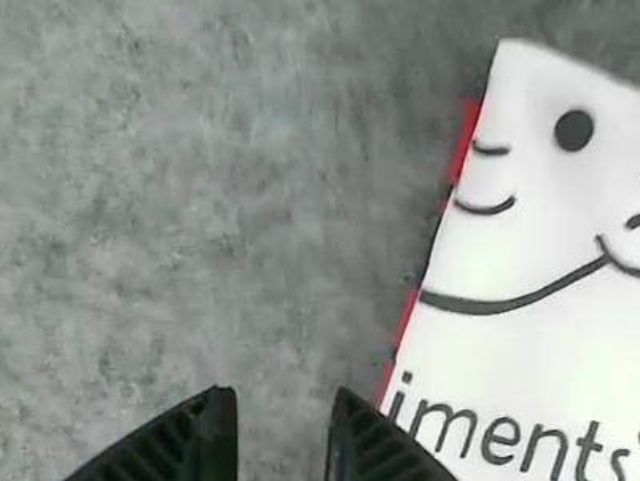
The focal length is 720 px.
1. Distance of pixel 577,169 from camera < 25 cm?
Yes.
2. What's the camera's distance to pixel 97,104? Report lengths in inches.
Estimated at 7.6 in.
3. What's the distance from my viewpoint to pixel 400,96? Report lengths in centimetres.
Pixel 400,96 sits about 19.7 cm away.
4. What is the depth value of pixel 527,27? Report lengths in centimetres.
Its depth is about 19.6 cm.
